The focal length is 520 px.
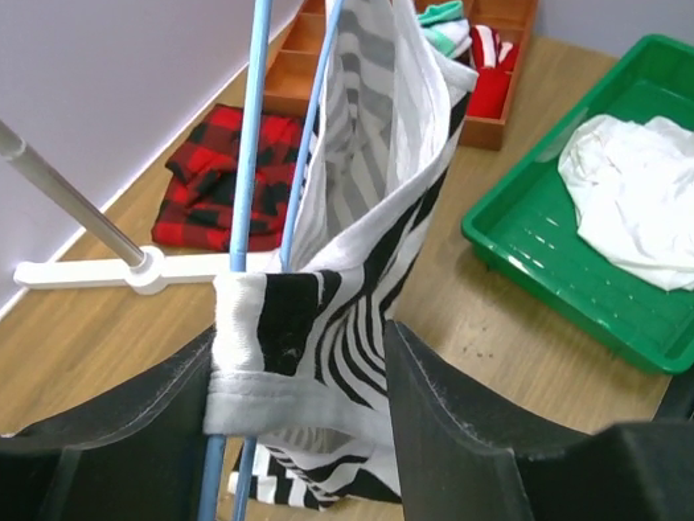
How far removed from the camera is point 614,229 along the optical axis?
22.81 inches

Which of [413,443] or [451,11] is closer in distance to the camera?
[413,443]

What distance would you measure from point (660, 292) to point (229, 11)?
0.687 meters

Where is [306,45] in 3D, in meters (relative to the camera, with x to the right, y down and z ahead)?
(-0.065, -0.337, 0.811)

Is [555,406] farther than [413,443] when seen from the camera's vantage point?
Yes

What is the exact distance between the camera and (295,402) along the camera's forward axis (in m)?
0.140

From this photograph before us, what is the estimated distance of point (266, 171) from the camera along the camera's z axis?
674 millimetres

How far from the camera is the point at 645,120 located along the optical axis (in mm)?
656

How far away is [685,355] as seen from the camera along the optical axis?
0.459m

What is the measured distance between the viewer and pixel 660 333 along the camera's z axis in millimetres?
531

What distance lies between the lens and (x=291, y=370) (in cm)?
13.8

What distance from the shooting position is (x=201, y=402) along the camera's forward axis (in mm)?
103

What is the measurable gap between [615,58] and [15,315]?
883 mm

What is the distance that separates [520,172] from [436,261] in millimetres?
135

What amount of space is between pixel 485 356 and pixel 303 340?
0.443 m

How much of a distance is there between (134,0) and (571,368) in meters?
0.671

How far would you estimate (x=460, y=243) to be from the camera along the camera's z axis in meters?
0.615

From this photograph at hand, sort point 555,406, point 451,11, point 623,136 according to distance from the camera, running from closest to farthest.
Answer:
point 555,406 < point 623,136 < point 451,11

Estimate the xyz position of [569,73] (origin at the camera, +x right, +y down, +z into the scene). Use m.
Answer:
(0.306, -0.258, 0.719)

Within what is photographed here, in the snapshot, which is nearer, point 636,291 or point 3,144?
point 3,144

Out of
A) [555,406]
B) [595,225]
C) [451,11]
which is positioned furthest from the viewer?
[451,11]

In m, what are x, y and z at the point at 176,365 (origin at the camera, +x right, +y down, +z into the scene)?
(-0.034, 0.021, 0.103)

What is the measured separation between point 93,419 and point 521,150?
0.669 metres
